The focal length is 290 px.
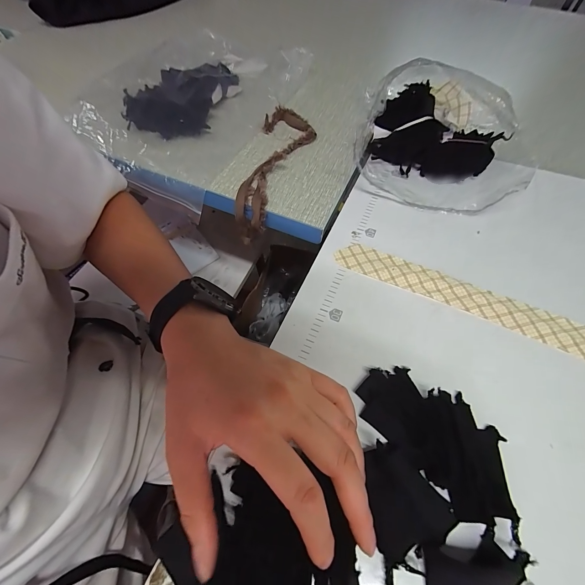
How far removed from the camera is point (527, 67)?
81.5 cm

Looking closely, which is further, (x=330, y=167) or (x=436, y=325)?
(x=330, y=167)

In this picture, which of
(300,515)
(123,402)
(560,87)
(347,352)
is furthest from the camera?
(560,87)

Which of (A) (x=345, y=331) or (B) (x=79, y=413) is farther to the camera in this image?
(B) (x=79, y=413)

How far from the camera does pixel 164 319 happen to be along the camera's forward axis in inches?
8.04

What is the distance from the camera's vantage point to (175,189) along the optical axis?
0.326 meters

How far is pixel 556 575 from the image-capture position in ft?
0.495

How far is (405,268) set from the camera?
255 mm

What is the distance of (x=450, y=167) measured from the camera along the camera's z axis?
1.039ft

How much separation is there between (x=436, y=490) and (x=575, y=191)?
0.312 metres

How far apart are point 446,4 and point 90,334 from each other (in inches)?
35.98

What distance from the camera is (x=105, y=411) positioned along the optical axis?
0.301m

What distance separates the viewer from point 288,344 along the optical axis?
8.74 inches

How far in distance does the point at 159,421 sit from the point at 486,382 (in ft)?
1.119

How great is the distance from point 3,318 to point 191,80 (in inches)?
13.65

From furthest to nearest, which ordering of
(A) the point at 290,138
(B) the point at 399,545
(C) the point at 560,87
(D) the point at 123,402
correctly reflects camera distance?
(C) the point at 560,87 → (A) the point at 290,138 → (D) the point at 123,402 → (B) the point at 399,545

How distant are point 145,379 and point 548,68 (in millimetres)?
1295

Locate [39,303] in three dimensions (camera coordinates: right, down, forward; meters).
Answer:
(-0.203, 0.009, 0.228)

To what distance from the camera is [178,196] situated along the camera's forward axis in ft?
1.087

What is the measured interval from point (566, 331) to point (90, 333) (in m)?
0.458

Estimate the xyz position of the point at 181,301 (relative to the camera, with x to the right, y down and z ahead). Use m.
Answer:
(-0.082, 0.007, 0.210)

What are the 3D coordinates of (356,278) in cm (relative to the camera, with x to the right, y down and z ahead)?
(5.7, -1.2, 25.6)

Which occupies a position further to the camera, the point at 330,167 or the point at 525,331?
the point at 330,167
